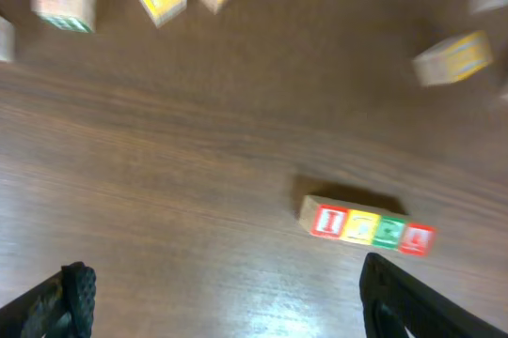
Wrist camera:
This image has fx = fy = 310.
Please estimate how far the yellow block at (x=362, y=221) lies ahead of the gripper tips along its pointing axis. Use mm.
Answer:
The axial distance from the jaws to the yellow block at (x=362, y=221) is 150 mm.
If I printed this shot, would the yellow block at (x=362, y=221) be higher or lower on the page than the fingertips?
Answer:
In the shot, the yellow block at (x=362, y=221) appears higher than the fingertips.
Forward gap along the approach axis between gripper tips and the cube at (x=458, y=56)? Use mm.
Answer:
Counting only the direction the gripper points, the cube at (x=458, y=56) is ahead of the jaw tips by 189 mm.
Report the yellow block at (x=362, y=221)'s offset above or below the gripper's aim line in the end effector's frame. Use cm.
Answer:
The up/down offset of the yellow block at (x=362, y=221) from the tool axis, in the gripper's frame, is 9 cm down.
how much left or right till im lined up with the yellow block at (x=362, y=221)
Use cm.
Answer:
I need to move sideways to line up with the yellow block at (x=362, y=221), and the move is 13 cm to the right.
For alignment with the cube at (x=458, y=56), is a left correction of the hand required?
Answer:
no
